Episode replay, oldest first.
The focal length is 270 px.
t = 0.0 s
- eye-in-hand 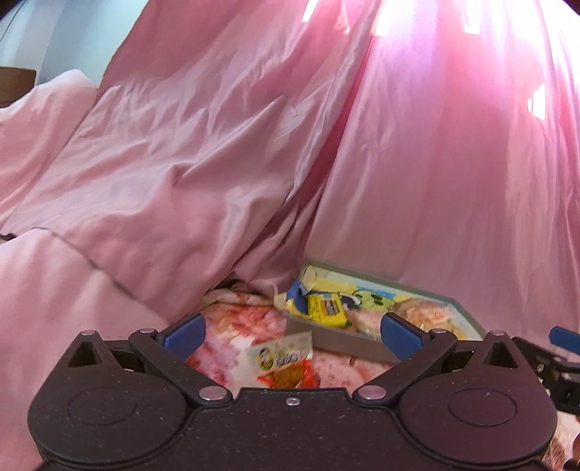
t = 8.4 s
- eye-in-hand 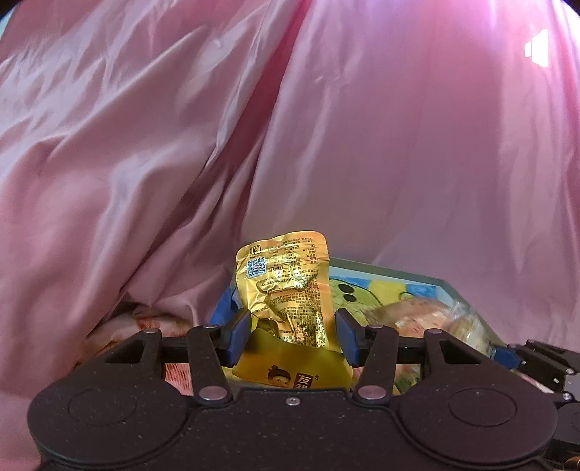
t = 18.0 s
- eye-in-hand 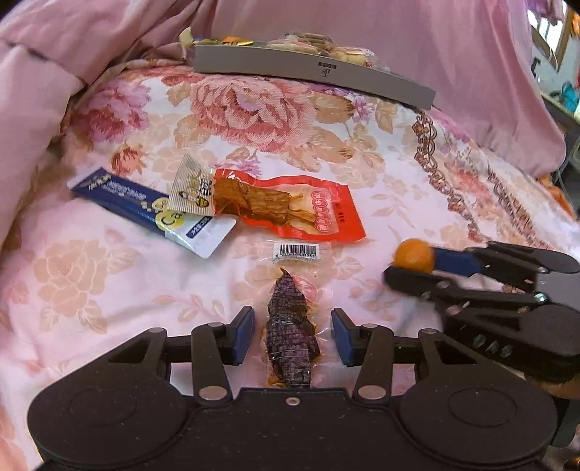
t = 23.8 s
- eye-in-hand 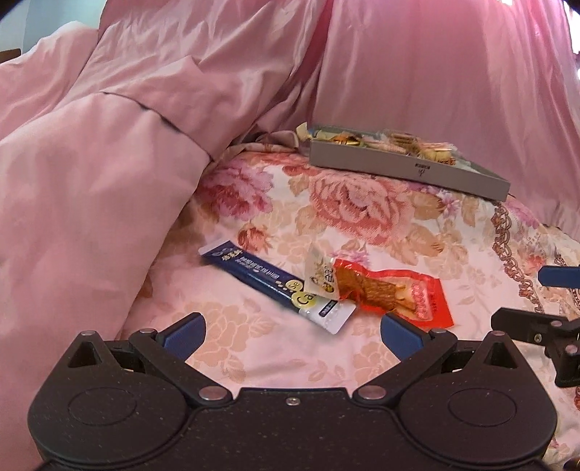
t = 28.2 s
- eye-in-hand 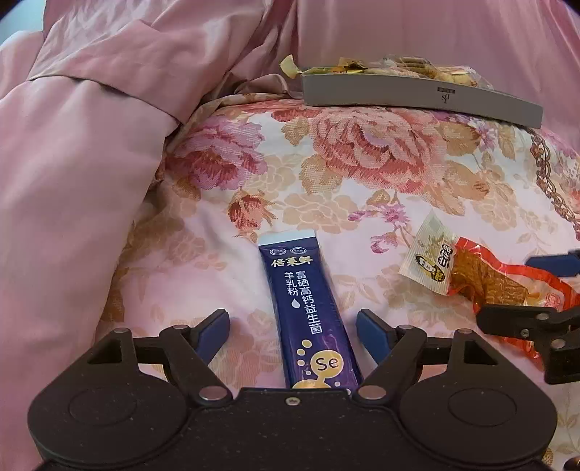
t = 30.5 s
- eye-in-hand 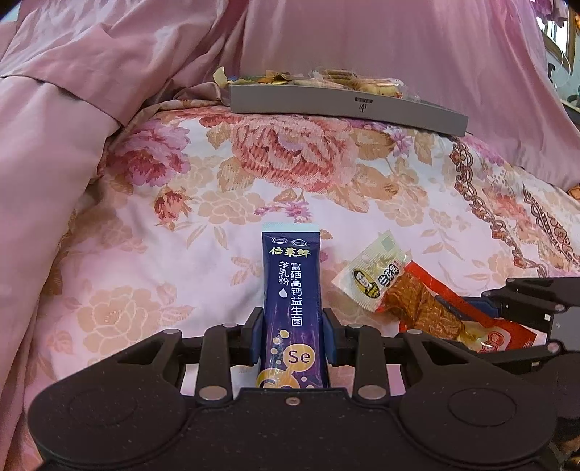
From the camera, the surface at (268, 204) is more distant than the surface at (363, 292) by eight centimetres.
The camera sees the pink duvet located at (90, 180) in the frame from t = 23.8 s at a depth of sixteen centimetres.
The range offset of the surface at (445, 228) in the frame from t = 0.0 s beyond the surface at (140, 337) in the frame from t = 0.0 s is forty-four centimetres.
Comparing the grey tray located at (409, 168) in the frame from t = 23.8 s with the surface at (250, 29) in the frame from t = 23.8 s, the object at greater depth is the surface at (250, 29) in the frame from t = 23.8 s.
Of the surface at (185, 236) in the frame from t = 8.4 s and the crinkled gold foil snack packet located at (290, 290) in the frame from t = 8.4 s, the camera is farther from the surface at (185, 236) in the frame from t = 8.4 s.
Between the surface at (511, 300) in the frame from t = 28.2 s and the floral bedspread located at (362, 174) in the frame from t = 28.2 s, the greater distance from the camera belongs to the floral bedspread located at (362, 174) in the frame from t = 28.2 s.
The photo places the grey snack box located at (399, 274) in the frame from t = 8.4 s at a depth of forty-two centimetres.
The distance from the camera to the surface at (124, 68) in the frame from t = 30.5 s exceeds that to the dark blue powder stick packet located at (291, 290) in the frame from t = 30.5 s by six centimetres.
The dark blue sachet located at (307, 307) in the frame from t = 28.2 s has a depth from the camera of fifteen centimetres.
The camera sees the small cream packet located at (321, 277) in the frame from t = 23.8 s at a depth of twenty-six centimetres.
